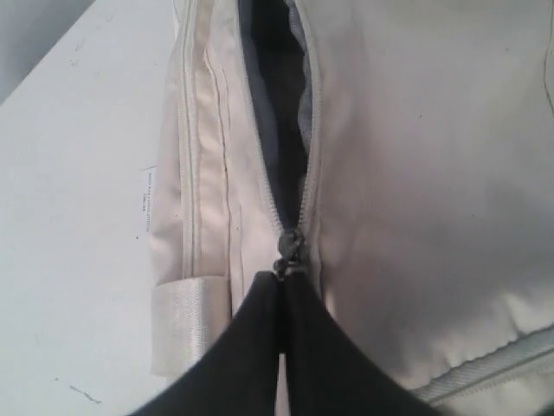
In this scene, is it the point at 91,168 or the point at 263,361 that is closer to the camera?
the point at 263,361

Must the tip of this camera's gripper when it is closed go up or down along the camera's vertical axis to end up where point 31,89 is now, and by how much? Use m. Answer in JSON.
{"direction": "up", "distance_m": 0.144}

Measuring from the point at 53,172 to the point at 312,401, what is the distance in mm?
437

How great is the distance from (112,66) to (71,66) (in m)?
0.05

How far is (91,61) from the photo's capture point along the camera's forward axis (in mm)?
496

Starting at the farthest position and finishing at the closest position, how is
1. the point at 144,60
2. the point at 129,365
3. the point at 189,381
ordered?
the point at 144,60, the point at 129,365, the point at 189,381

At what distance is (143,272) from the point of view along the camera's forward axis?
0.37 meters

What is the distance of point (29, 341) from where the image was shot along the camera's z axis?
0.35 meters

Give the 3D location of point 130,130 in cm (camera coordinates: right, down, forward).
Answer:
(-15.0, -6.0, 44.2)

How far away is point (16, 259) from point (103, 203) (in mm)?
89

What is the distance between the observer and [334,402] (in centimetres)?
6.2

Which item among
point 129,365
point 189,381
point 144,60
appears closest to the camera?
point 189,381

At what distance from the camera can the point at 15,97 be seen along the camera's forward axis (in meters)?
0.49

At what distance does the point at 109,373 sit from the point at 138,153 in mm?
200

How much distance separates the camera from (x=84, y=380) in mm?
334

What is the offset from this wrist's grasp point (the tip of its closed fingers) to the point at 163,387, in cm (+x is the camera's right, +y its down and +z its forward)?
(-8.6, 11.7, 20.2)

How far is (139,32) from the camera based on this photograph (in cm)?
50.7

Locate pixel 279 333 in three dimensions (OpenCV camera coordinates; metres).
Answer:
(0.001, 0.032, 0.096)

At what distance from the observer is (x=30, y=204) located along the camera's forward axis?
1.364ft

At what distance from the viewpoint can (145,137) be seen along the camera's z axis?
434 mm

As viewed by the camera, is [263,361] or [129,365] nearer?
[263,361]

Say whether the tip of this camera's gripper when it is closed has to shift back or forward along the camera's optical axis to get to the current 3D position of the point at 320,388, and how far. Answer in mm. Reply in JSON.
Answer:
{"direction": "back", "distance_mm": 54}

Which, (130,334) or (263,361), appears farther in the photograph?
(130,334)

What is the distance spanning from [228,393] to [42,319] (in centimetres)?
36.0

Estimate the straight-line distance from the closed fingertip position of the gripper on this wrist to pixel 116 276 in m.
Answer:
0.29

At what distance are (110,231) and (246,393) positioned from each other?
0.36m

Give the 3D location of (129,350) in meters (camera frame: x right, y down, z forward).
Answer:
(-0.116, 0.128, 0.340)
